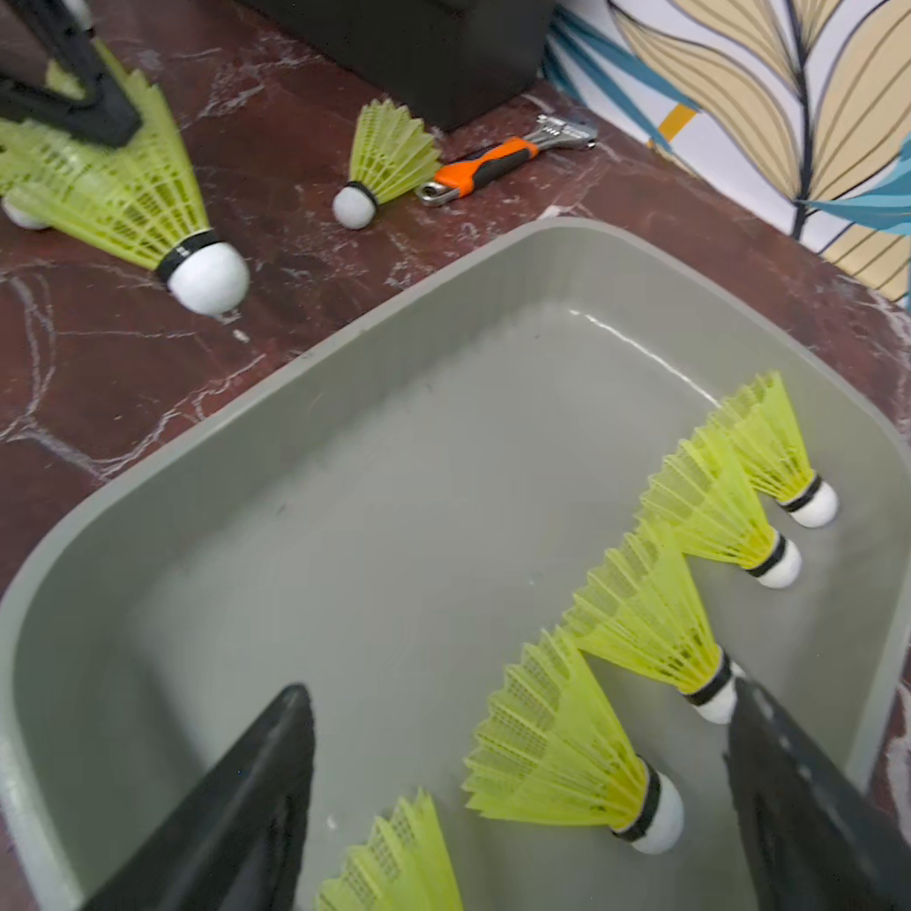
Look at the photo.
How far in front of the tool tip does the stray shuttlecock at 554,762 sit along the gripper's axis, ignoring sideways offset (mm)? 61 mm.
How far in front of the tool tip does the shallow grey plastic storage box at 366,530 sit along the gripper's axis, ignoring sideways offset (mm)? 161 mm.
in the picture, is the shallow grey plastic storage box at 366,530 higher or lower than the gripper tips Higher.
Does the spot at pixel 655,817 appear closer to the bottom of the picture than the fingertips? Yes.
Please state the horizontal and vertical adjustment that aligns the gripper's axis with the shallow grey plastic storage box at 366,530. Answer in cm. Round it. Left by 8 cm; down by 10 cm.
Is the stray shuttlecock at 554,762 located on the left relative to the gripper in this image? No.
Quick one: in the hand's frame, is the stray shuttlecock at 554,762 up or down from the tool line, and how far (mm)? Down by 109 mm.
